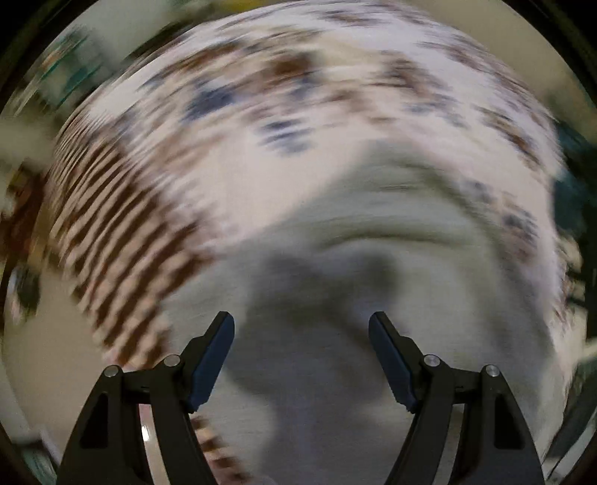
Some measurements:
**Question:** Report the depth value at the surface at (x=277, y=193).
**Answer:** 24.3 cm.

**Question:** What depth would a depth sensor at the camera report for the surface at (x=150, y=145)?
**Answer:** 25.1 cm.

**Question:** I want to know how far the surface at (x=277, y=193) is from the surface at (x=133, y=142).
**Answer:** 25.7 cm.

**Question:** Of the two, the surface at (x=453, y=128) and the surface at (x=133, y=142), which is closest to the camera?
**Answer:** The surface at (x=133, y=142).

